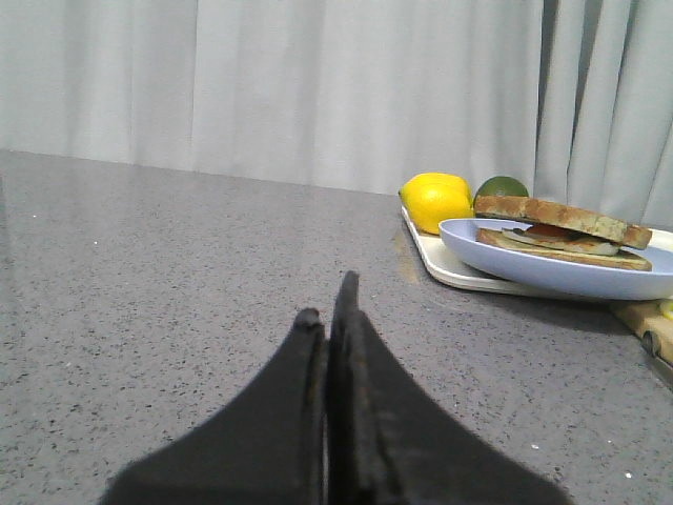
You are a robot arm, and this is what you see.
Operator: How far is it from point (x=386, y=464) over to point (x=355, y=420), in m? Tell me briefly.
Robot: Straight-line distance, point (x=386, y=464) to point (x=355, y=420): 0.013 m.
Operator: whats closer to the camera point (x=597, y=56) or point (x=386, y=464)
Tell me briefly.
Robot: Comparing point (x=597, y=56) and point (x=386, y=464), the smaller distance from the camera belongs to point (x=386, y=464).
Operator: farther from camera: point (x=608, y=362) than point (x=446, y=94)? Write 1 for yes and 0 for no.
Robot: 0
Operator: Point (x=446, y=94) from point (x=597, y=56), distance, in m? Tell me briefly.
Robot: Between point (x=446, y=94) and point (x=597, y=56), the distance is 0.217 m.
